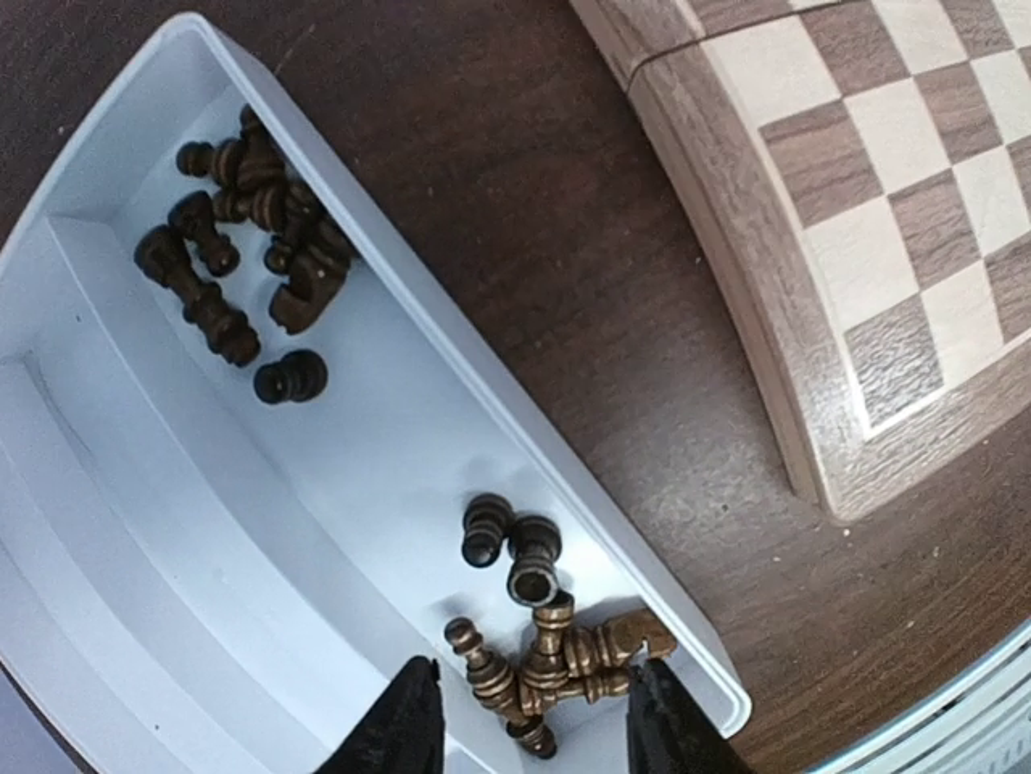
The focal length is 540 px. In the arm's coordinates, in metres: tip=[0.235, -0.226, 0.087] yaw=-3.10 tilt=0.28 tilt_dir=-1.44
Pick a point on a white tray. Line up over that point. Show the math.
White tray: at (113, 486)
Going straight down, the gripper lands at: (540, 578)
Gap right in the image: about -0.169 m
Gap up in the image: about 0.009 m
Image right, in the arm's axes = (cos(yaw), sin(yaw)) = (cos(-3.10), sin(-3.10)) = (-0.999, -0.042)
Image up, in the arm's axes = (-sin(yaw), cos(yaw)) = (0.042, -0.999)
Move = gap right * image right + gap up * image up = -0.169 * (-0.999, -0.042) + 0.009 * (0.042, -0.999) = (0.169, -0.002) m
Target = tip + move = (0.235, -0.226) + (0.169, -0.002) = (0.404, -0.228) m
Length of the move = sqrt(0.169^2 + (-0.002)^2) = 0.169 m
Lined up before the move (within 0.02 m)? 0.169 >= 0.02, so no
